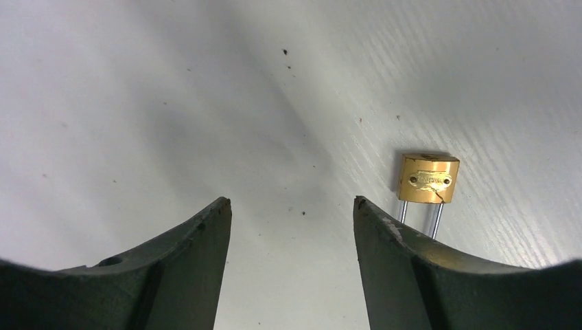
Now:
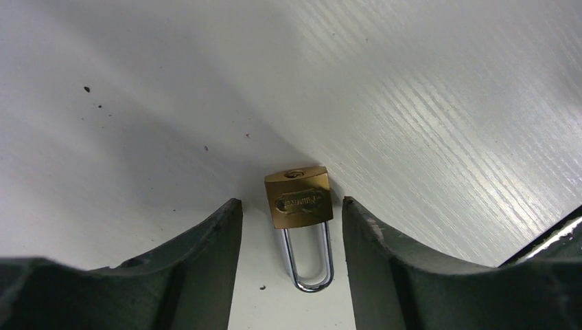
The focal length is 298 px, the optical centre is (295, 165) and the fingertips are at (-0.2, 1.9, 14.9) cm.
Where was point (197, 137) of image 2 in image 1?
[355, 110]
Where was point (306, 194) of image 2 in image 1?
[437, 175]
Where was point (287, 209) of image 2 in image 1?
[419, 184]
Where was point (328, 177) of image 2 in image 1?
[459, 165]
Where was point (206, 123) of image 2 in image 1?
[368, 99]
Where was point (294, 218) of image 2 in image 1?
[420, 194]
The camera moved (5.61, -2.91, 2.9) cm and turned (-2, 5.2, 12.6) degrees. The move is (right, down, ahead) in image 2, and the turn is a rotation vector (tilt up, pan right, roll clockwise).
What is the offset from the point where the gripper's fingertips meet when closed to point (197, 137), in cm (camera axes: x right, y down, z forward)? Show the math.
Match in image 1: (355, 110)
Lens distortion: small
Without the rotation = (355, 110) rotated by (2, -5.2, -12.6) degrees = (313, 91)
Shift in x = 313 - 197 = 116 px
Pixels from centre = 313 - 295 = 18 px
Depth = (focal length · move right - pixels from centre · move ahead) / shift = (298 · 5.61 - 18 · 2.9) / 116 = (1671.78 - 52.2) / 116 = 1619.58 / 116 = 14.0 cm
Right of the camera = (x - centre x) · depth / focal length = (197 - 295) · 14.0 / 298 = -4.6 cm
Down from the camera = (y - centre y) · depth / focal length = (137 - 165) · 14.0 / 298 = -1.3 cm
From the fingertips = (right, down, depth) - fingertips = (-4.6, -1.3, 14.0) - (-0.2, 1.9, 14.9) = (-4.4, -3.2, -0.9) cm
Between the fingers? no
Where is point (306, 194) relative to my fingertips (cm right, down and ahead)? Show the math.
Match in image 1: (437, 175)
Lens distortion: small
Without the rotation = (437, 175) rotated by (2, -5.2, -12.6) degrees = (403, 137)
Shift in x = 403 - 306 = 97 px
Pixels from centre = 403 - 295 = 108 px
Depth = (focal length · move right - pixels from centre · move ahead) / shift = (298 · 5.61 - 108 · 2.9) / 97 = (1671.78 - 313.2) / 97 = 1358.58 / 97 = 14.0 cm
Right of the camera = (x - centre x) · depth / focal length = (306 - 295) · 14.0 / 298 = 0.5 cm
Down from the camera = (y - centre y) · depth / focal length = (194 - 165) · 14.0 / 298 = 1.4 cm
From the fingertips = (right, down, depth) - fingertips = (0.5, 1.4, 14.0) - (-0.2, 1.9, 14.9) = (0.7, -0.5, -0.9) cm
Between the fingers? maybe
